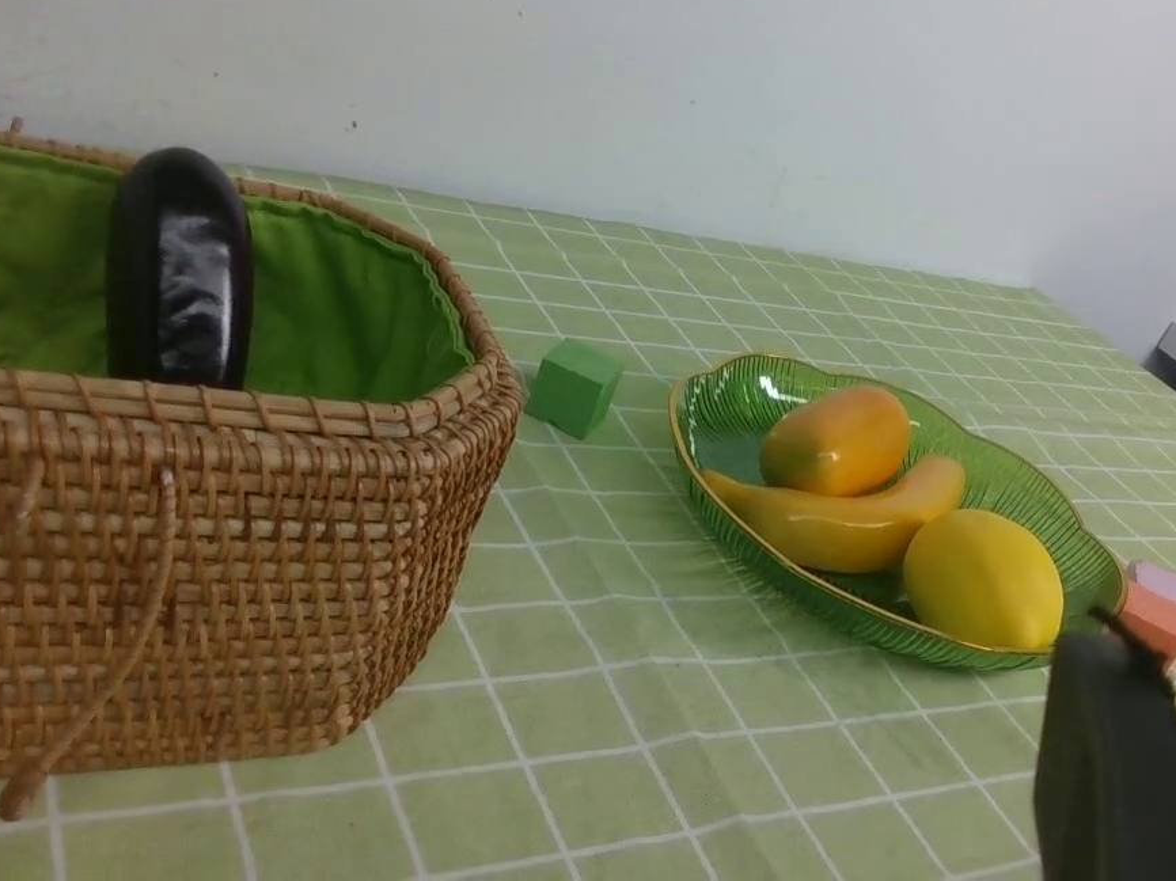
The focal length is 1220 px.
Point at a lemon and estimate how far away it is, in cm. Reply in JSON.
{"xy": [981, 570], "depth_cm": 52.9}
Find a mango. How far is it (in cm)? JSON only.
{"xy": [837, 441], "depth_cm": 58.2}
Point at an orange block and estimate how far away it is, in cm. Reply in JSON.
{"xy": [1156, 621], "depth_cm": 57.5}
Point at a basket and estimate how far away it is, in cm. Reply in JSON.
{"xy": [148, 559], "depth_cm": 31.1}
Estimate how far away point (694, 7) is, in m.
0.81
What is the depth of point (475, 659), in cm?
43.6
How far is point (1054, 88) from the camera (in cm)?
97.3
